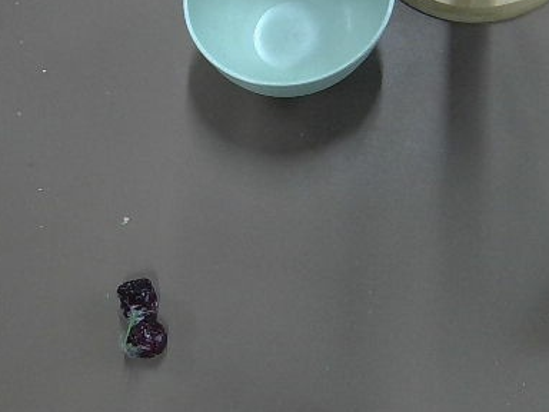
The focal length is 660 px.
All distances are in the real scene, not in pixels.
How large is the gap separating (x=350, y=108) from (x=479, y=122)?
8.3cm

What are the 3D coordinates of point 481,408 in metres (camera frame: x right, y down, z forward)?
(0.119, 0.118, 0.395)

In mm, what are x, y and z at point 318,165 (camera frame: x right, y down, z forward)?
(29, -27, 446)

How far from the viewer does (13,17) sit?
0.504 m

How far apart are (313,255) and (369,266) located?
0.117 feet

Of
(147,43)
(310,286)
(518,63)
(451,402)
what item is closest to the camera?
(451,402)

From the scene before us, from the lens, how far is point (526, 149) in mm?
435

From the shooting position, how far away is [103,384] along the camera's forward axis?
0.419 meters

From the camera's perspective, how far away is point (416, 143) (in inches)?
17.47

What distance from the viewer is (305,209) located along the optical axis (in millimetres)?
438

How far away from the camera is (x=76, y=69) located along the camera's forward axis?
48.6 centimetres

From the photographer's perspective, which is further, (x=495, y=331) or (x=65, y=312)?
(x=65, y=312)

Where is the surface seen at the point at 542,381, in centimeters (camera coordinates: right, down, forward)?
(15.4, 10.1, 39.6)

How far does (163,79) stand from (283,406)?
0.242m

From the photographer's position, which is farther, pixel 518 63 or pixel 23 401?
pixel 518 63

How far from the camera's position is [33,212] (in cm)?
45.7

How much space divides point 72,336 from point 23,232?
0.084 metres

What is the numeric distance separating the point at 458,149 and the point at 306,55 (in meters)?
0.119

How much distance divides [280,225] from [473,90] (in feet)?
0.511

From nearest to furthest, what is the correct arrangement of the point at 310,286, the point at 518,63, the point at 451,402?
the point at 451,402, the point at 310,286, the point at 518,63

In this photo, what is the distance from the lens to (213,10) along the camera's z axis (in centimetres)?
44.6

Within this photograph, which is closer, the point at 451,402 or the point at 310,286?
the point at 451,402

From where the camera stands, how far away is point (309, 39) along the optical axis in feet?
1.515
